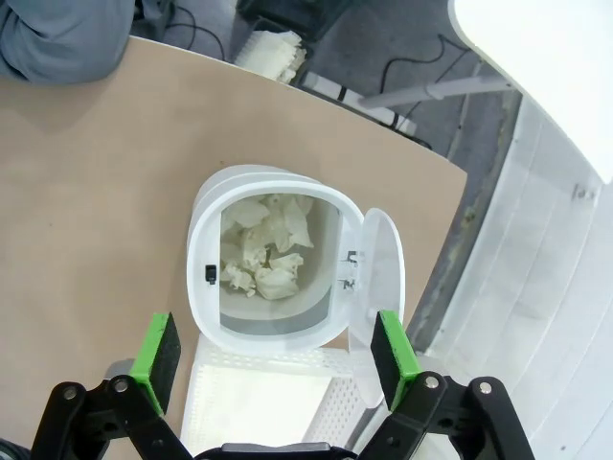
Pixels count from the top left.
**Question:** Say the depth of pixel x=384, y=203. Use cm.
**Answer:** 40.1 cm

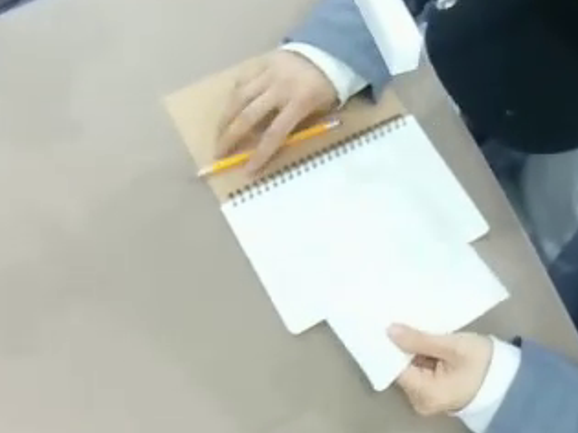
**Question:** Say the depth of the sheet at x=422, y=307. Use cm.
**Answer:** 57.0 cm

